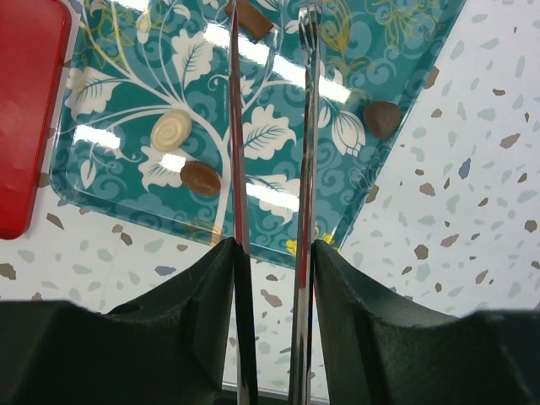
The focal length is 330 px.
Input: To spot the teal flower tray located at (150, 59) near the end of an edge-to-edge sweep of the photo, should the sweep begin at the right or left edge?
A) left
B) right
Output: B
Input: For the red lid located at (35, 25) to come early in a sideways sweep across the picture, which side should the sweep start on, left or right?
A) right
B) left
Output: B
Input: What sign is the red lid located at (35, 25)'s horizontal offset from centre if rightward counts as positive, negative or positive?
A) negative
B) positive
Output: A
